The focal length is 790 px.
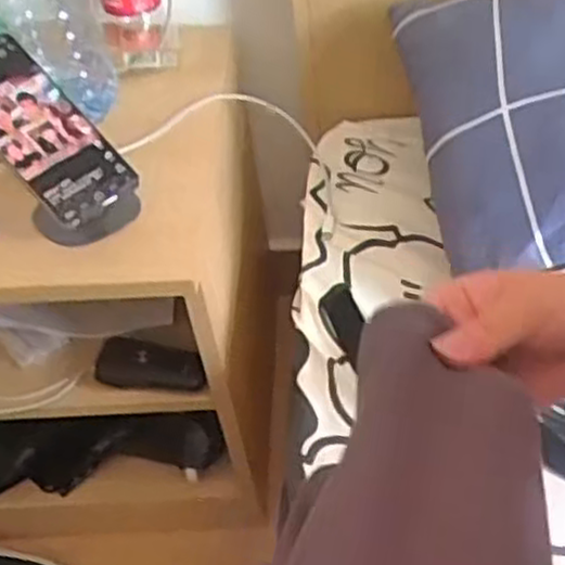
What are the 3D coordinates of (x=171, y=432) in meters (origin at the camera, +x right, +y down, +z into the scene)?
(-0.130, 0.184, 0.990)

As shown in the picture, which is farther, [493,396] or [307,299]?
[307,299]

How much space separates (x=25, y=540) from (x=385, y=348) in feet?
2.750

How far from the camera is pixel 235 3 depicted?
112.1 centimetres

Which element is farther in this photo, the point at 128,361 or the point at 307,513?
the point at 128,361

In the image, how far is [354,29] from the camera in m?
0.962

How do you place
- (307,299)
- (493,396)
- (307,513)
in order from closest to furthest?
(493,396)
(307,513)
(307,299)

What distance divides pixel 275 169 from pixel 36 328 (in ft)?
1.506

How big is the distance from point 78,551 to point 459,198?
66.9 cm

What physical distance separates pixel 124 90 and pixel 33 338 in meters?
0.286

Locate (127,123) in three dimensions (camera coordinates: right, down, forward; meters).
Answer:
(-0.159, -0.167, 0.899)

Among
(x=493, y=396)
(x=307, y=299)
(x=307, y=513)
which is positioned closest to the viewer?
(x=493, y=396)

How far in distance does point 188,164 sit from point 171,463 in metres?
0.399

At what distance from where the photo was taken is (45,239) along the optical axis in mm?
739

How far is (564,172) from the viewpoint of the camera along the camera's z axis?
0.646 metres

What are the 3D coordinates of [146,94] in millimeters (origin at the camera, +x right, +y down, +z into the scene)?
(-140, -201, 912)

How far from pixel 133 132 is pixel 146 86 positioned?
0.057 metres

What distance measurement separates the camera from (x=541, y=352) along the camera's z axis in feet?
1.211

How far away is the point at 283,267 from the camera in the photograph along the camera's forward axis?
4.250ft

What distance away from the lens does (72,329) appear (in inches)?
36.20

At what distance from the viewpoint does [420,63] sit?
851mm

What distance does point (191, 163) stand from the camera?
793 mm
